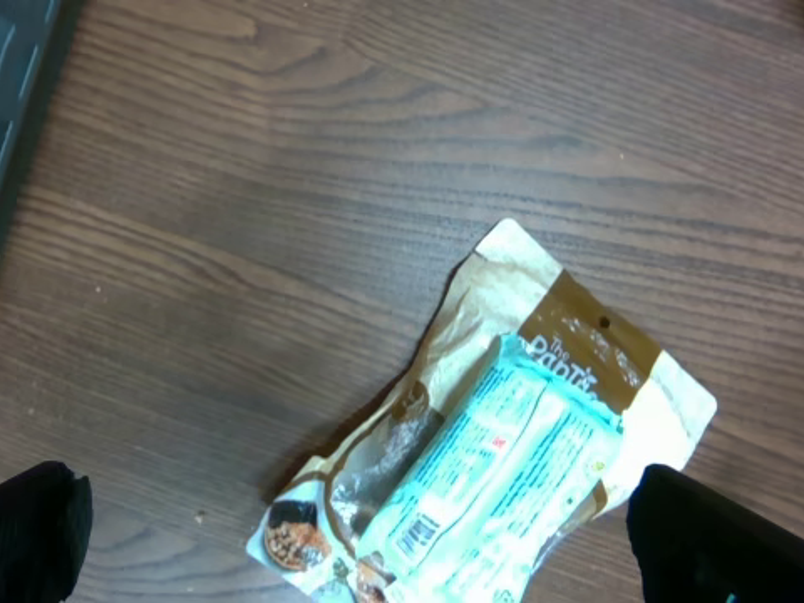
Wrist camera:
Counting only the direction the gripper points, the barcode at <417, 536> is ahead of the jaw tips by 4.3 inches.
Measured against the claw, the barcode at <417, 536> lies right.
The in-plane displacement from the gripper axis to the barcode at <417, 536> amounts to 1.5 inches right and 5.5 inches down.
